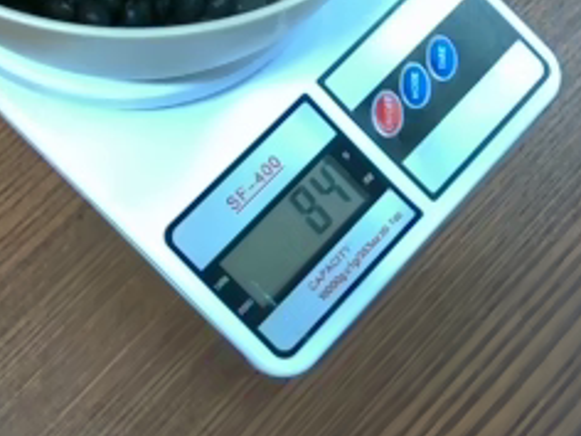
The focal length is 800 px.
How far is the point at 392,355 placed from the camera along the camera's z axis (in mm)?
273

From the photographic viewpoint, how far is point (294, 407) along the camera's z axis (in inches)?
10.35

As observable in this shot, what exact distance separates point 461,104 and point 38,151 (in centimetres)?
14.2

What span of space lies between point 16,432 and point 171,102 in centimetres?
11.5

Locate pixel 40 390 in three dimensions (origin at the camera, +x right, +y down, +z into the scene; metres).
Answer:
(-0.080, 0.055, 0.250)

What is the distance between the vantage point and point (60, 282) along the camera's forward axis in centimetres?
25.9

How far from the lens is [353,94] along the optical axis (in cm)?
26.8

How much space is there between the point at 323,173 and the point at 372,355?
0.063m

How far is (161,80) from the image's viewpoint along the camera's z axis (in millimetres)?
222

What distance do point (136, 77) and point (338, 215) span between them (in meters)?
0.082

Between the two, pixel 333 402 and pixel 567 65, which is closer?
pixel 333 402

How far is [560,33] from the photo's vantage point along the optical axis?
314 millimetres

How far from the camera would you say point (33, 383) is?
25.0cm

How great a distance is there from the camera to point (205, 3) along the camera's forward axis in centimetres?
23.6

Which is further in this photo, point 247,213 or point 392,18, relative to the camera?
point 392,18

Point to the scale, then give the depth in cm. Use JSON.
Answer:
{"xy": [230, 161], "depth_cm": 25.4}

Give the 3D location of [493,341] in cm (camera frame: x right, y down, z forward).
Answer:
(6.8, 4.2, 28.1)

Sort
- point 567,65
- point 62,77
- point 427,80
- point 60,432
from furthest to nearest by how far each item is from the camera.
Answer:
1. point 567,65
2. point 427,80
3. point 60,432
4. point 62,77
